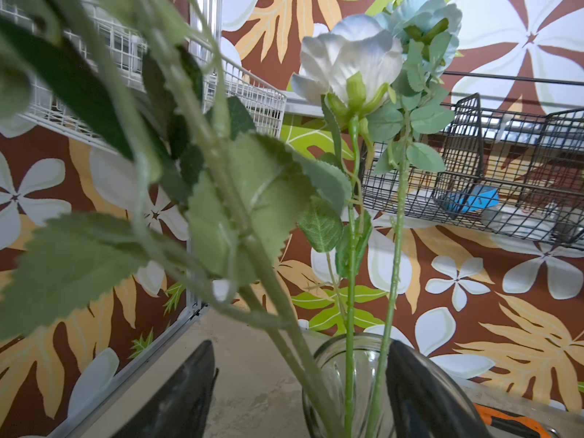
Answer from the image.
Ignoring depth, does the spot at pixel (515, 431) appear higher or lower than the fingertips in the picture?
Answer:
lower
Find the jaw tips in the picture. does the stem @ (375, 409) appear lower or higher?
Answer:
lower
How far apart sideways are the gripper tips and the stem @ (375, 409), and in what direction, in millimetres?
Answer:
right by 41
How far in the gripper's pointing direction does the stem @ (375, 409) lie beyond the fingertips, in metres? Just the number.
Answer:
0.015
